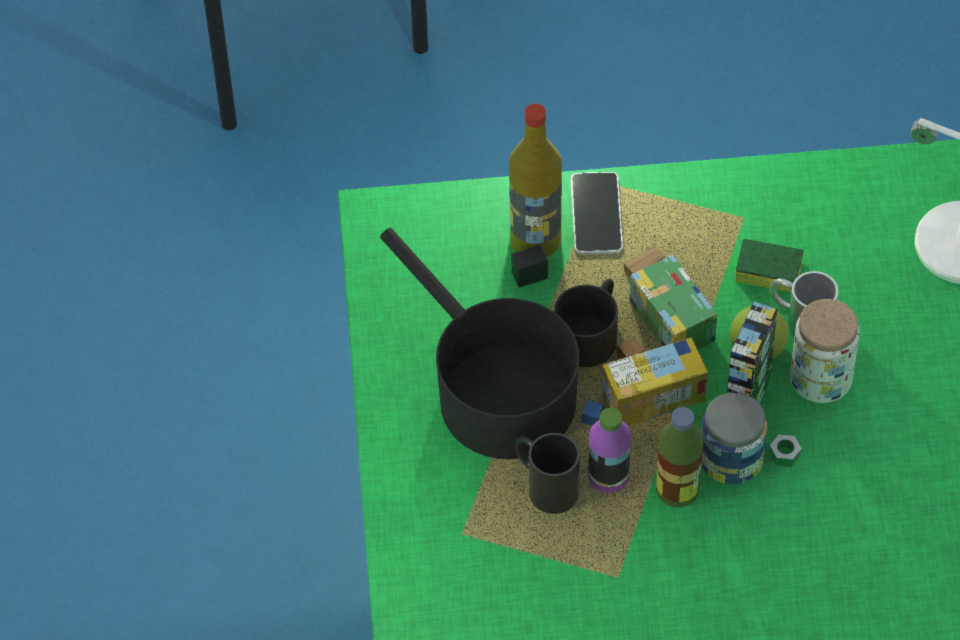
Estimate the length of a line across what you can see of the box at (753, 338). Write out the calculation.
Physical span ≈ 12.7 cm
Opposite edges: (747, 394), (757, 303)
Apparent span = √((757 - 747)² + (394 - 303)²) = 92 px
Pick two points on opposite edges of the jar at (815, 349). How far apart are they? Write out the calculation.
Physical span ≈ 8.7 cm
Opposite edges: (793, 346), (855, 355)
Apparent span = √((855 - 793)² + (355 - 346)²) = 63 px
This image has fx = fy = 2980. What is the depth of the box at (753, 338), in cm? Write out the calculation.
Distance from the camera = focal length × physical span / apparent span = 2980 × 12.7 / 92 = 411.4 cm
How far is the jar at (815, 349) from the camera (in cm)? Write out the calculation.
Distance from the camera = focal length × physical span / apparent span = 2980 × 8.7 / 63 = 411.5 cm
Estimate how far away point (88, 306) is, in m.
5.093
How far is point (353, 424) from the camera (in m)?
4.949
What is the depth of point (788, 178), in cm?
446.8
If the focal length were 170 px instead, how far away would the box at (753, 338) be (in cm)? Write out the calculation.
Distance from the camera = focal length × physical span / apparent span = 170 × 12.7 / 92 = 23.5 cm
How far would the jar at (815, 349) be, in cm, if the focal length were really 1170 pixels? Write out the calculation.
Distance from the camera = focal length × physical span / apparent span = 1170 × 8.7 / 63 = 161.6 cm
